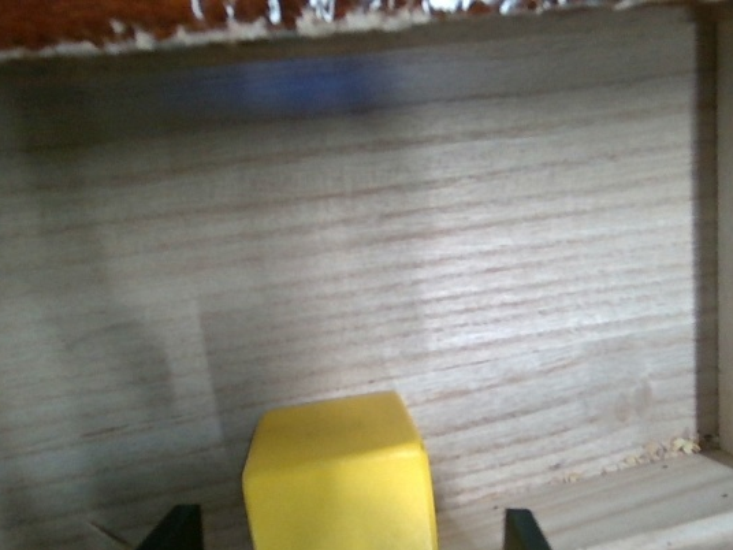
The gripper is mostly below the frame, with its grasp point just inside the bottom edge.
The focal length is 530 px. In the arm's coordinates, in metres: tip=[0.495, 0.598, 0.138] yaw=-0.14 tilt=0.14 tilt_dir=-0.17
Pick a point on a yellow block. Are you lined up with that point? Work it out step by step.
Yellow block: pixel (342, 509)
Where the gripper would land: (358, 523)
Gap right in the image ≈ -0.006 m
Gap up in the image ≈ 0.015 m
Image right, in the arm's axes = (cos(yaw), sin(yaw)) = (cos(-0.14), sin(-0.14)) = (0.990, -0.140)
Image up, in the arm's axes = (-sin(yaw), cos(yaw)) = (0.140, 0.990)
Move = gap right · image right + gap up · image up = -0.006 · (0.990, -0.140) + 0.015 · (0.140, 0.990) = (-0.004, 0.016) m
Goal = tip + move = (0.495, 0.598) + (-0.004, 0.016) = (0.491, 0.614) m
Distance to move = √((-0.004)² + 0.016²) = 0.016 m
Lined up (within 0.02 m)? 0.016 < 0.02, so yes
